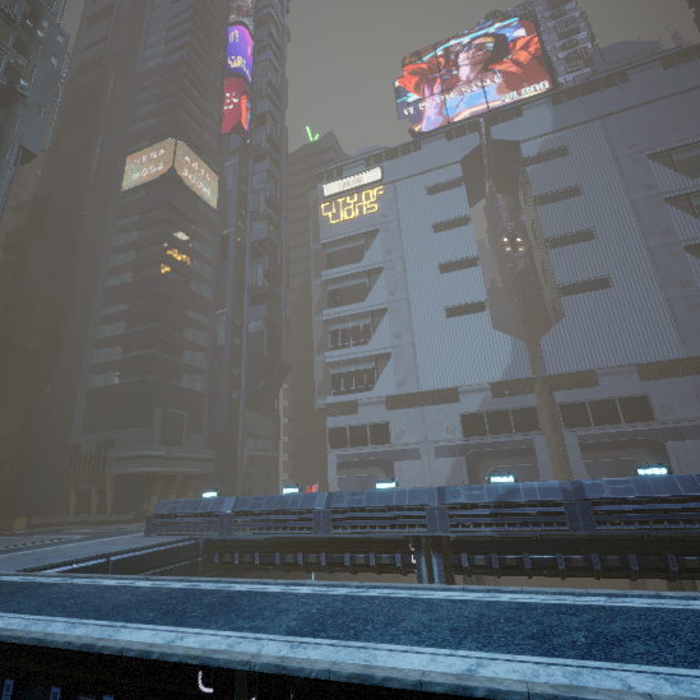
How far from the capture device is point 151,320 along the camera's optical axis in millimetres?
43890

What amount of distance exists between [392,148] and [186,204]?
3013cm

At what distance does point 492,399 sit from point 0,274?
56.9 m

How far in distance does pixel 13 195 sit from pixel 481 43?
251ft

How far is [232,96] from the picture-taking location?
207ft

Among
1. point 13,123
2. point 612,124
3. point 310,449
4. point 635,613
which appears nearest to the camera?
point 635,613

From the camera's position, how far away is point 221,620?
8.21m

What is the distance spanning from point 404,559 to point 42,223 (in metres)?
51.1

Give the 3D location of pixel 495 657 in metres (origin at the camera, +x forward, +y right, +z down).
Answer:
(5.96, 2.01, 4.26)

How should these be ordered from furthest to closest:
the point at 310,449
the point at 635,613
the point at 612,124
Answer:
1. the point at 310,449
2. the point at 612,124
3. the point at 635,613

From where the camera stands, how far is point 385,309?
5287cm

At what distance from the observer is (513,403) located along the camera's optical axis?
44.0 m

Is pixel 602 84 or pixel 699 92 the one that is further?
pixel 602 84

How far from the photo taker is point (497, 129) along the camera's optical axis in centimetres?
5331

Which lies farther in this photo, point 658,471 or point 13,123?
point 13,123

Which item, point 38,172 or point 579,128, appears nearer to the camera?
point 579,128

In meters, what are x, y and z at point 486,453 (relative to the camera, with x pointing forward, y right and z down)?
(43.71, 14.23, 10.67)

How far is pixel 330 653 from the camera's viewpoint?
6.37m

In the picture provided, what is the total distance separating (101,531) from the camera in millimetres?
31337

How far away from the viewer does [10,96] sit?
3198cm

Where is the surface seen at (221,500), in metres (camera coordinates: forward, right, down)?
(24.77, -7.76, 8.93)

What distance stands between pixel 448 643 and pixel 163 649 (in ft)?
14.8

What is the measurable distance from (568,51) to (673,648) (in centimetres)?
10160
